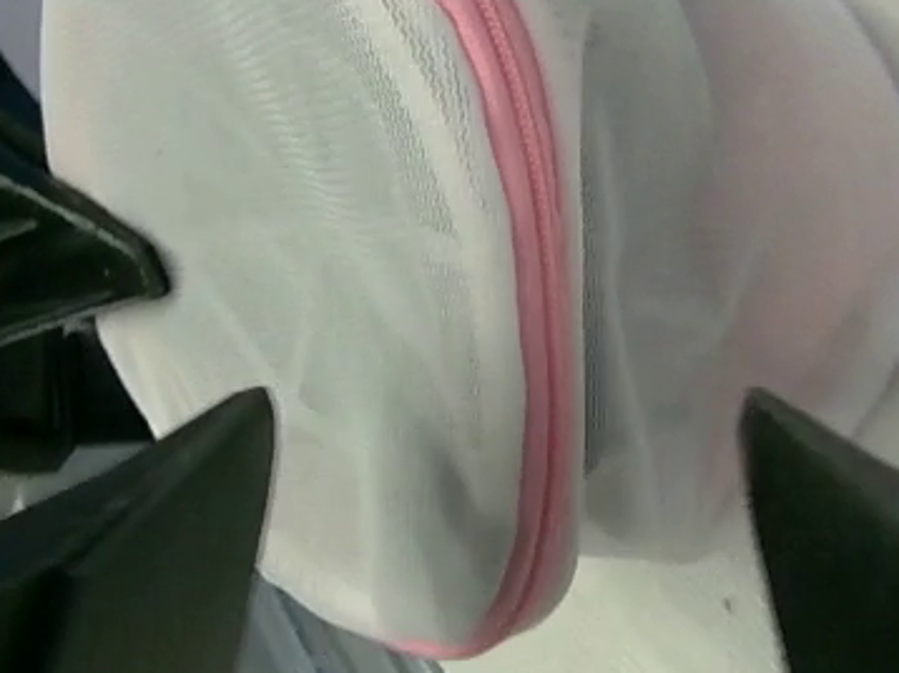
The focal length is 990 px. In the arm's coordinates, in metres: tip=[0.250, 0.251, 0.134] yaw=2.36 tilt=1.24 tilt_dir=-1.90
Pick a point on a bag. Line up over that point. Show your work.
Bag: at (440, 199)
Spot straight below the gripper: (500, 383)
Error right in the picture ≈ 0.011 m, after correcting for the viewing angle (in raw pixels, the point is left of the landing spot)
Error up in the picture ≈ 0.024 m
Picture right, in the arm's axes = (cos(yaw), sin(yaw)) = (cos(2.36), sin(2.36)) = (-0.710, 0.704)
Picture up, in the arm's axes = (-sin(yaw), cos(yaw)) = (-0.704, -0.710)
Move = error right * picture right + error up * picture up = 0.011 * (-0.710, 0.704) + 0.024 * (-0.704, -0.710) = (-0.025, -0.009) m
Goal = tip + move = (0.250, 0.251) + (-0.025, -0.009) = (0.225, 0.242) m
Distance to move = sqrt((-0.025)^2 + (-0.009)^2) = 0.027 m
Lined up to begin with (within 0.02 m)? 0.027 >= 0.02, so no
